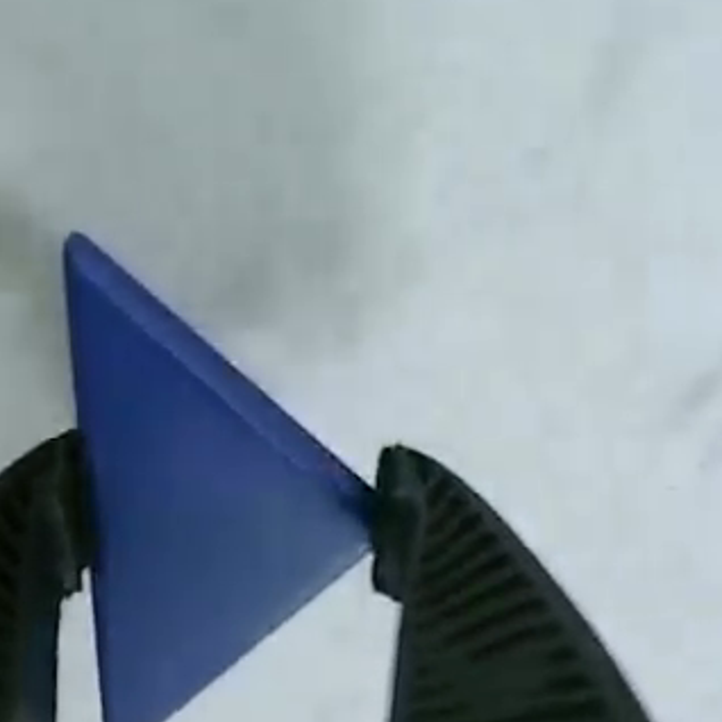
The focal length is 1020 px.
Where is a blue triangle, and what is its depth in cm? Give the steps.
Position in the image: (225, 516)
Opposite edges: (95, 496), (353, 473)
Apparent size = √((353 − 95)² + (496 − 473)²) = 259 px
Real size ≈ 3.1 cm
Depth = focal length × real size ÷ apparent size = 1020 × 3.1 ÷ 259 = 12.2 cm
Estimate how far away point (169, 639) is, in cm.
13.4
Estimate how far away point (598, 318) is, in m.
0.135
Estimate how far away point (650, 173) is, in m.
0.125
